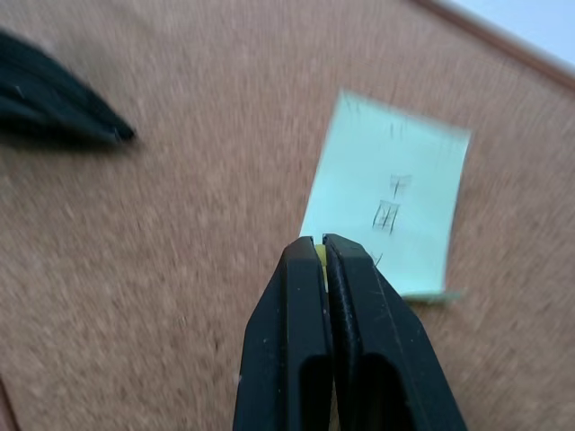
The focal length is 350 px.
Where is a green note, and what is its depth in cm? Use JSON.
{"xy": [386, 183], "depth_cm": 13.8}
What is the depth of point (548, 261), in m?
0.126
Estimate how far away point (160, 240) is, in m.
0.117
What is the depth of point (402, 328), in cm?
6.4
